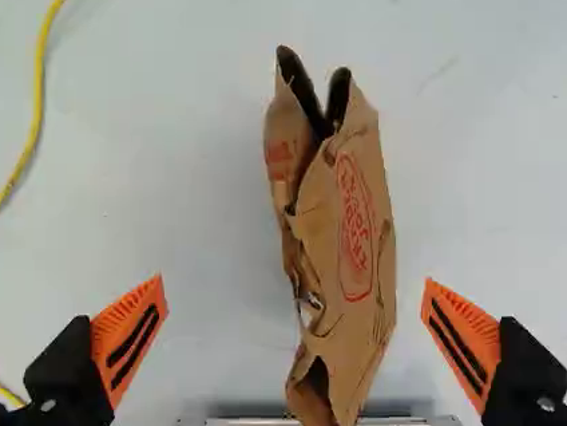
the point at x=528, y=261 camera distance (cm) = 57.3
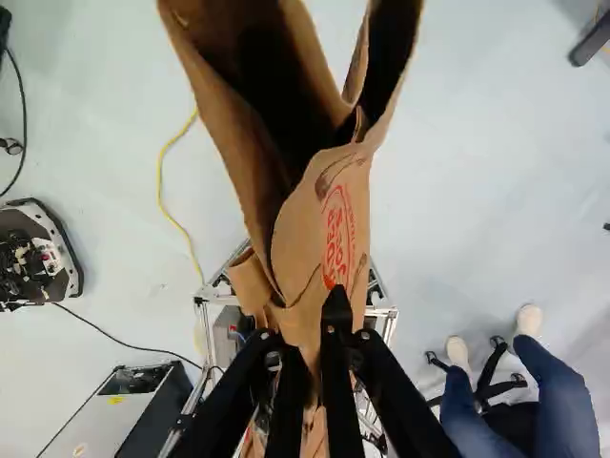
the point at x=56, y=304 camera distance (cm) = 131.9
